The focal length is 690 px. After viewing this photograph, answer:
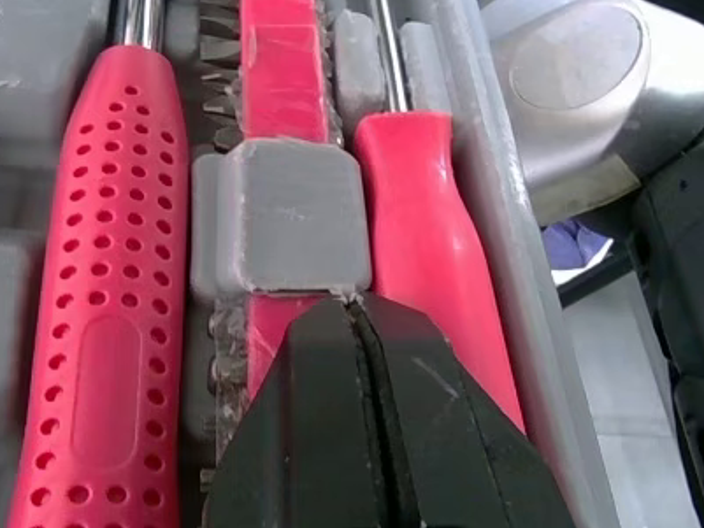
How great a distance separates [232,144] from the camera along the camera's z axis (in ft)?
0.390

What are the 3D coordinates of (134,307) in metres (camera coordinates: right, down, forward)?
(-0.030, 0.006, 0.095)

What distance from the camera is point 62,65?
0.116m

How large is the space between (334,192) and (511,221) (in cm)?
3.3

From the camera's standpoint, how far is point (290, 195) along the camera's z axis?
0.112m

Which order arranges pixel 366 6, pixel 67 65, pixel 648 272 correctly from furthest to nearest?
pixel 648 272 > pixel 366 6 > pixel 67 65

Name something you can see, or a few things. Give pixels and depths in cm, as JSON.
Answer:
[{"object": "red screwdriver", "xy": [423, 249], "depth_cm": 11.1}]

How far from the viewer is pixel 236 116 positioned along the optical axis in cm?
12.3

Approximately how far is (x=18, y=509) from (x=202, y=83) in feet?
0.260

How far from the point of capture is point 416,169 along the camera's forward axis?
0.119m

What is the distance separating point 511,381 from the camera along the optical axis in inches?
4.14

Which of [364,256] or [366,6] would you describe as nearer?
[364,256]

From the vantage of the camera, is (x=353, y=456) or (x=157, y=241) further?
(x=157, y=241)

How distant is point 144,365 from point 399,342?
3.6cm

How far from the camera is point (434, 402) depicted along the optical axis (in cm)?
7.0

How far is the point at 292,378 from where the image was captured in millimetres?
73

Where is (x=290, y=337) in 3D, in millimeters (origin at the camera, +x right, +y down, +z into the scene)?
(-7, 9, 83)

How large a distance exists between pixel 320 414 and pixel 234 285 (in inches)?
1.49
